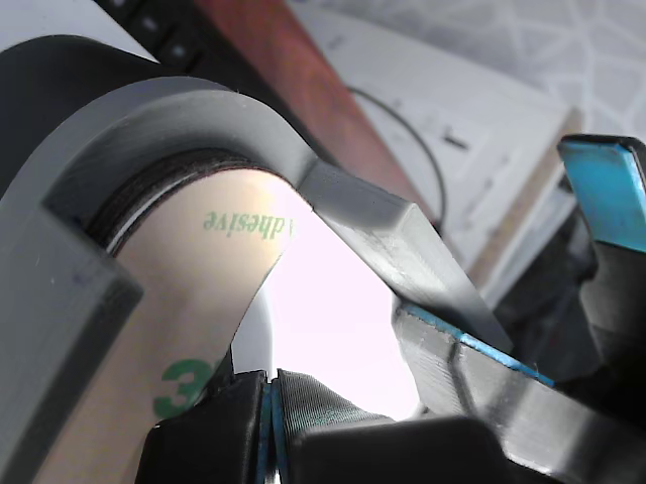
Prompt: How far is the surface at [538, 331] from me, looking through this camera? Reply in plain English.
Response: In camera coordinates, the surface at [538, 331] has a depth of 205.6 centimetres.

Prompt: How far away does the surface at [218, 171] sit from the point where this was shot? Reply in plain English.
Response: Relative to the camera, the surface at [218, 171] sits at a depth of 9.7 centimetres.

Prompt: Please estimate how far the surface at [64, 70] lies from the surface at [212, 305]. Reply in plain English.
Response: The surface at [212, 305] lies at a distance from the surface at [64, 70] of about 5.0 centimetres.

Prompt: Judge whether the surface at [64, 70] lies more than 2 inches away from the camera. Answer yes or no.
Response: Yes.

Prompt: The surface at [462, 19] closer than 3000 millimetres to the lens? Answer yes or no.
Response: Yes.

